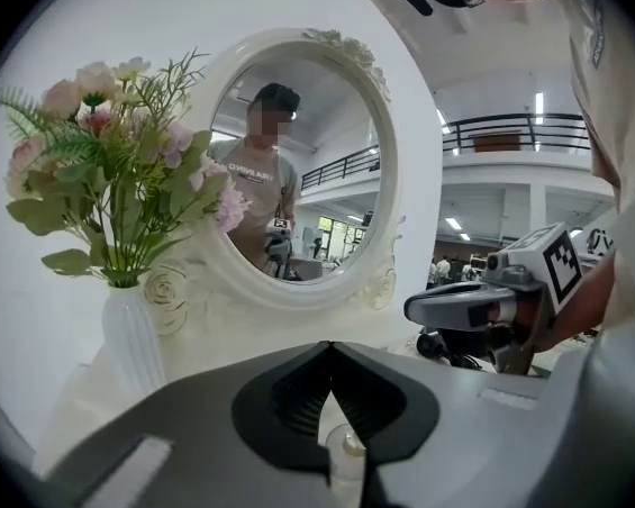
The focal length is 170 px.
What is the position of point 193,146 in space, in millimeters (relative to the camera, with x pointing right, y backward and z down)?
(-114, -124, -99)

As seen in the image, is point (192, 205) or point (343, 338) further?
point (343, 338)

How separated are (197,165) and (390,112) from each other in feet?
1.703

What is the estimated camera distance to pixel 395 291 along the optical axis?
1.758 ft

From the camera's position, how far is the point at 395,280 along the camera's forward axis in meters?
0.521

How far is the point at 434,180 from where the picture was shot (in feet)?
2.482

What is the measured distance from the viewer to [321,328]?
372 millimetres

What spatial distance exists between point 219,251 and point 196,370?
0.178 metres

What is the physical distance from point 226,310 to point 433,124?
123.8 cm

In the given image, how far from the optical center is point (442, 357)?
1.260 ft

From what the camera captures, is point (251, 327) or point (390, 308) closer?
point (251, 327)

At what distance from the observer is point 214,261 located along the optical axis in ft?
0.748

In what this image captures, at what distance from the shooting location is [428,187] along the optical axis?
684 mm

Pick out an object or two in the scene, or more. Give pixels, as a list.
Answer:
- container (347, 447)

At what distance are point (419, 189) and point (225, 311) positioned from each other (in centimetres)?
74.6

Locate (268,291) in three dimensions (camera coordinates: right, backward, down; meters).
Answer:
(-0.086, -0.284, 0.065)

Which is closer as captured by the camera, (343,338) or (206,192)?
(206,192)

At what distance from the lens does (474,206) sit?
2.803m
